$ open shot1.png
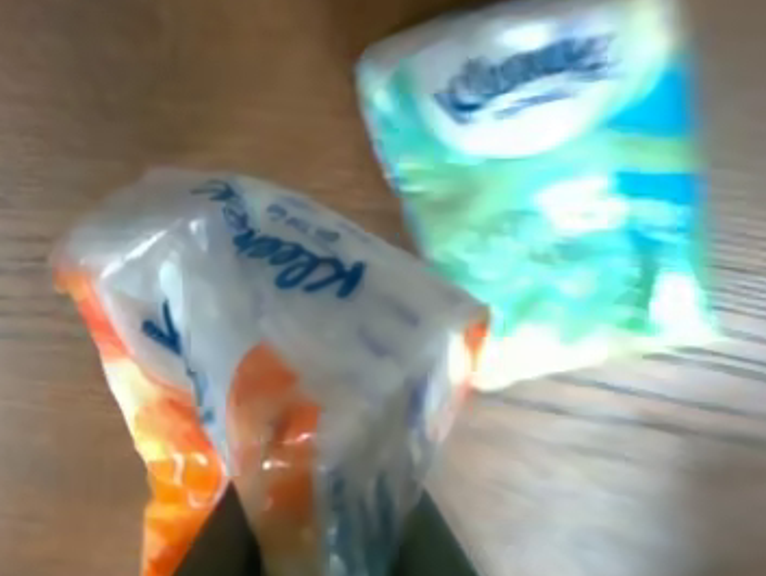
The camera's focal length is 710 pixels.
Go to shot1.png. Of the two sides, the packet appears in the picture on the right.
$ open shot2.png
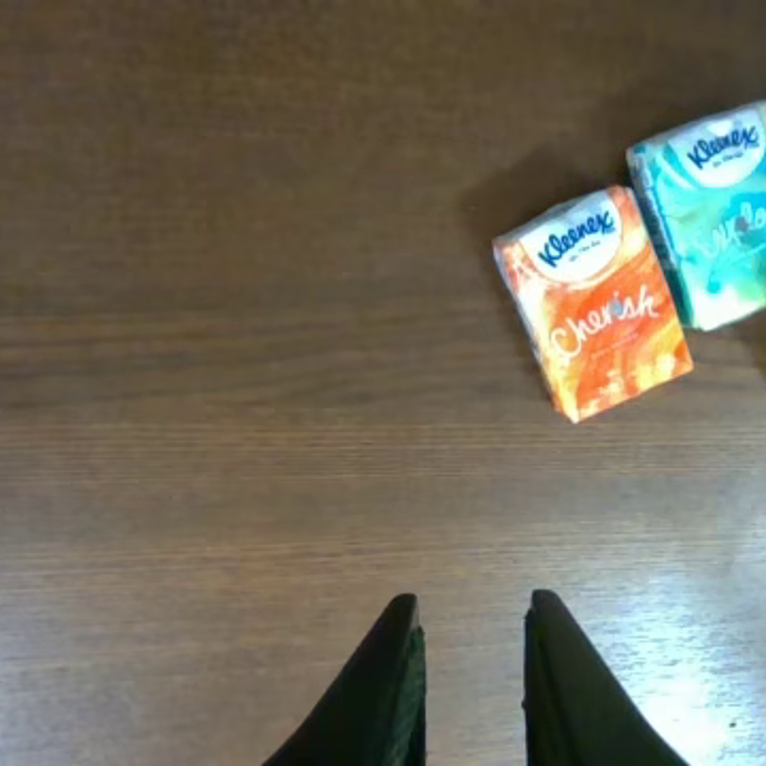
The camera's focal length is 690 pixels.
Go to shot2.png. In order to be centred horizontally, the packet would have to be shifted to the left.
